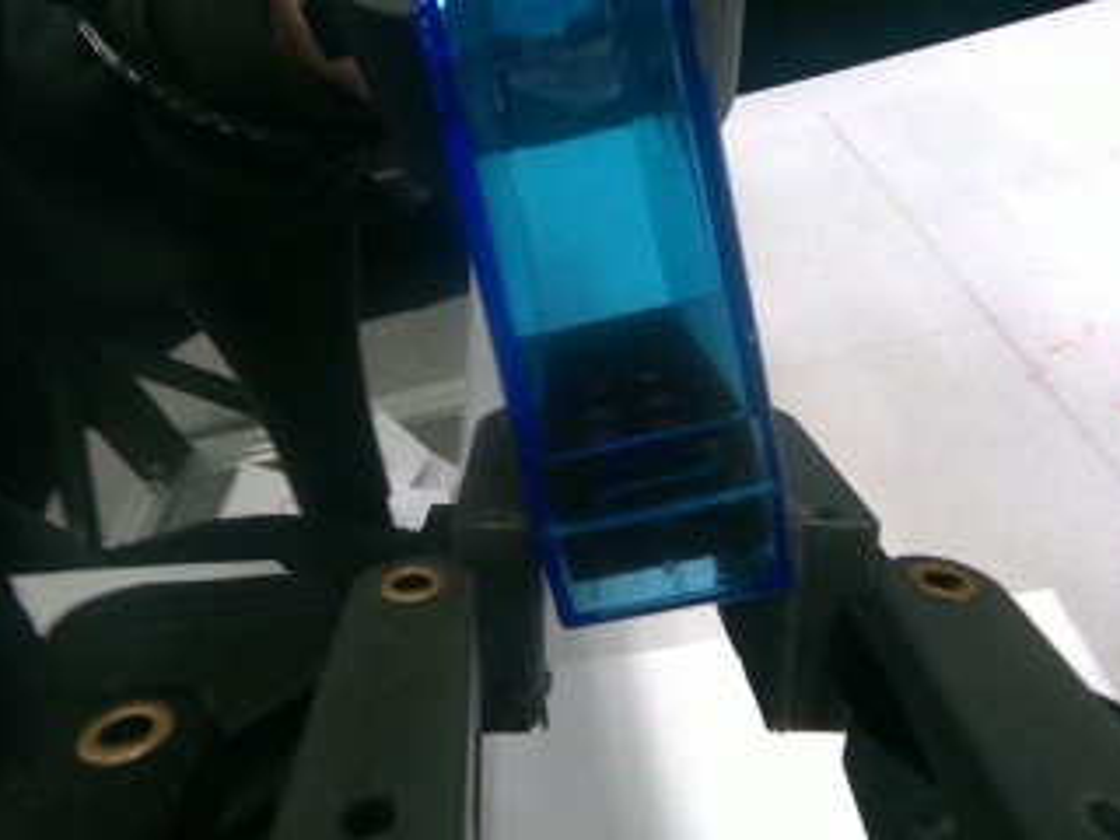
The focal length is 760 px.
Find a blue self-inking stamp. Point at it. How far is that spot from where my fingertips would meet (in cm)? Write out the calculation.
Where the fingertips would meet: pixel (622, 463), depth ≈ 11.2 cm
Blue self-inking stamp: pixel (701, 516), depth ≈ 7.6 cm
Ahead = object depth - fingertip depth = 7.6 - 11.2 = -3.6 cm
Right of the fingertips ≈ 0.5 cm
Down from the fingertips ≈ 0.3 cm
Distance = sqrt(ahead^2 + right^2 + down^2) = sqrt((-3.6)^2 + 0.5^2 + 0.3^2) = 3.6 cm
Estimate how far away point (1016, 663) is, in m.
0.061
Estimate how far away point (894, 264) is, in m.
0.304
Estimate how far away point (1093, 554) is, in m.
0.197
